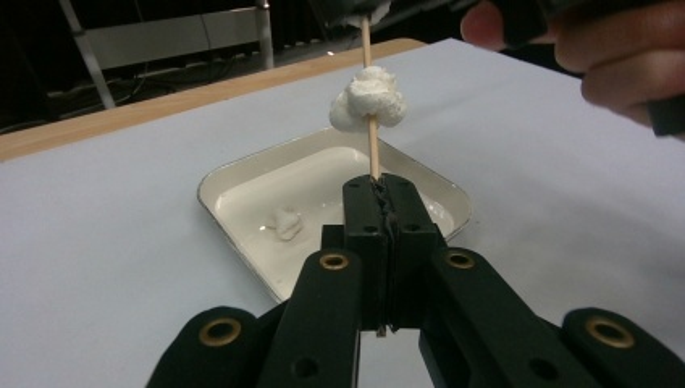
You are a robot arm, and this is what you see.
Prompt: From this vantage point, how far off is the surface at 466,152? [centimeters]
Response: ~31.8 cm

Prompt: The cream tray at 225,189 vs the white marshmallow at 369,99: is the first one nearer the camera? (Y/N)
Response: N

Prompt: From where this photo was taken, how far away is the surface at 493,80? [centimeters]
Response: ~44.6 cm

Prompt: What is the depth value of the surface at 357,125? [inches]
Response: ~7.2 in

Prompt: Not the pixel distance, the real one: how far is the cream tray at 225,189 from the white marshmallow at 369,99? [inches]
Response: ~5.7 in

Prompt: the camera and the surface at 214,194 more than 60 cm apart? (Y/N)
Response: N

